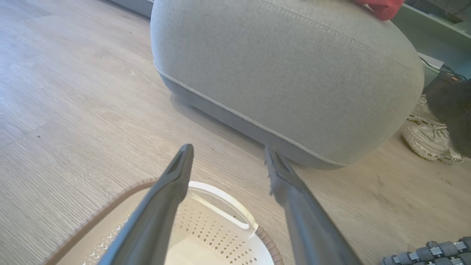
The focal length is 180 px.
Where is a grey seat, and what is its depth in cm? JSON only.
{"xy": [286, 73], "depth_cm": 33.8}
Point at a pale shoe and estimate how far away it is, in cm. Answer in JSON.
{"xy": [430, 140], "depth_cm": 71.0}
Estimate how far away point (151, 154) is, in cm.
44.5
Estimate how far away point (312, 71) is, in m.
0.318
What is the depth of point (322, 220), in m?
0.062
